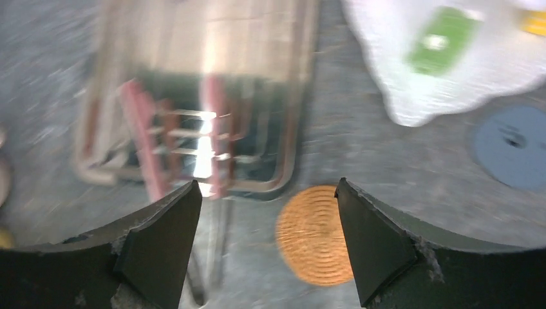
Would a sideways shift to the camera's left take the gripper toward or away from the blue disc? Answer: Away from
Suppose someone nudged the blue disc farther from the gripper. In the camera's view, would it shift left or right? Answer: Right
